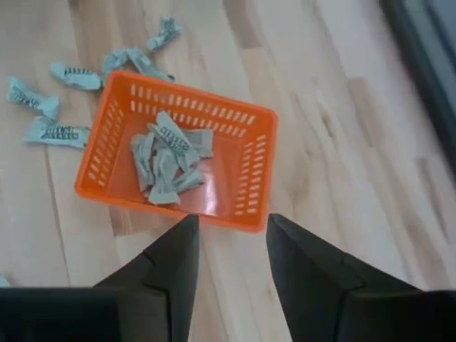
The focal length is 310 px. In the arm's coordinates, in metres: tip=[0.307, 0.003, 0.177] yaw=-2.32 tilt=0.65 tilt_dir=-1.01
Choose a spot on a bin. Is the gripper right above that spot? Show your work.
Bin: at (256, 157)
Spot straight below the gripper: (177, 245)
Offset right in the picture ≈ 0.069 m
Offset up in the picture ≈ 0.082 m
Picture right, in the arm's axes = (cos(yaw), sin(yaw)) = (cos(-2.32), sin(-2.32)) = (-0.681, -0.732)
Picture up, in the arm's axes = (-sin(yaw), cos(yaw)) = (0.732, -0.681)
Move = offset right × picture right + offset up × picture up = 0.069 × (-0.681, -0.732) + 0.082 × (0.732, -0.681) = (0.013, -0.106) m
Target = tip + move = (0.307, 0.003) + (0.013, -0.106) = (0.320, -0.103) m
Distance to move = √(0.013² + (-0.106)²) = 0.107 m
Lined up (within 0.02 m)? 0.107 ≥ 0.02, so no
